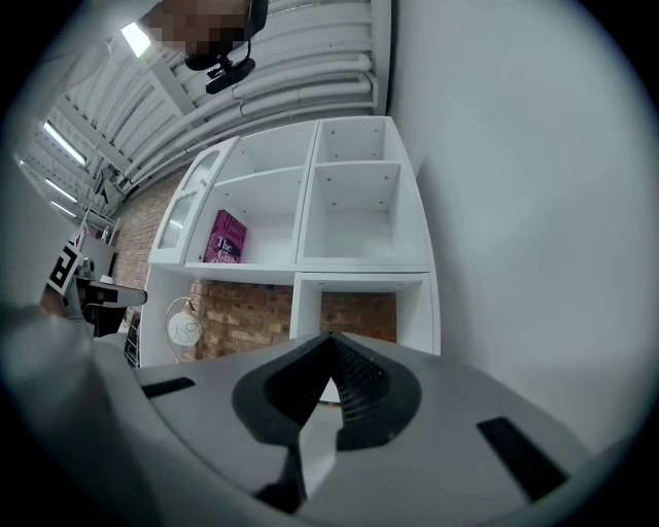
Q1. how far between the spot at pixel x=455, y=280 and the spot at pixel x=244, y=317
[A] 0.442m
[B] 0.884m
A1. [B]

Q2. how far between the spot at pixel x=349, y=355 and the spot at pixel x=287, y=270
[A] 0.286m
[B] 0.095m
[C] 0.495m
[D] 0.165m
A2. [A]

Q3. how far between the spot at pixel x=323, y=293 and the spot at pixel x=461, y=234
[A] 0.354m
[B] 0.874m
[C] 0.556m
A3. [C]

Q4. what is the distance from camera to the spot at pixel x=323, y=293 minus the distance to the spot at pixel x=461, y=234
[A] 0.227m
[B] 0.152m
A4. [A]

